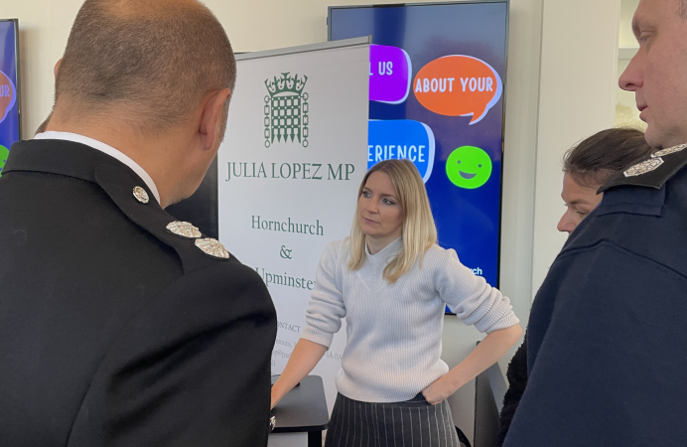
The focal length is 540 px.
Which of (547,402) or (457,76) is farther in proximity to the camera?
(457,76)

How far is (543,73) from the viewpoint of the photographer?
9.19ft

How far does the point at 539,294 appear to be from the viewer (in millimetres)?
577

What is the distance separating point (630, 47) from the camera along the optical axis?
348 centimetres

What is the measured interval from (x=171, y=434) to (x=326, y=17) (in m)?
2.86

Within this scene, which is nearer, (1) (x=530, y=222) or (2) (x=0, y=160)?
(1) (x=530, y=222)

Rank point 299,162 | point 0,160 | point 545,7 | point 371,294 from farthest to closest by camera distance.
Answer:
1. point 0,160
2. point 545,7
3. point 299,162
4. point 371,294

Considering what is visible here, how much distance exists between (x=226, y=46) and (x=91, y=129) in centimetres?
26

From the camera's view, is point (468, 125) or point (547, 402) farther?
point (468, 125)

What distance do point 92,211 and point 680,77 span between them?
2.41ft

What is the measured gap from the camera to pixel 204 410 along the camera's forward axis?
678mm

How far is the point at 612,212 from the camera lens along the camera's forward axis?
1.71 feet

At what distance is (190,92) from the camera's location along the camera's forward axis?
32.4 inches

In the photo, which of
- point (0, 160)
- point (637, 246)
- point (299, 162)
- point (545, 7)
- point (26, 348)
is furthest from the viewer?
point (0, 160)

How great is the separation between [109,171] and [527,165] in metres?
2.56

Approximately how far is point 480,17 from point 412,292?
1689 millimetres

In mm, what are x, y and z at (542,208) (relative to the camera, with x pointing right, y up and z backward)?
(1054, 81, -2848)

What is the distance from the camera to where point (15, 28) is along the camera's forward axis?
11.0 feet

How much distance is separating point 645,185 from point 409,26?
2620 millimetres

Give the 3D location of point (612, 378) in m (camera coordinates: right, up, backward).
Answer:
(0.24, -0.14, -0.47)

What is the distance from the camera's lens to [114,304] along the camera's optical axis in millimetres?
645

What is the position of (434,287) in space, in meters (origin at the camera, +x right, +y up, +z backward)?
(0.32, -0.23, -1.90)

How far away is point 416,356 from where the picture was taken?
1.86 m
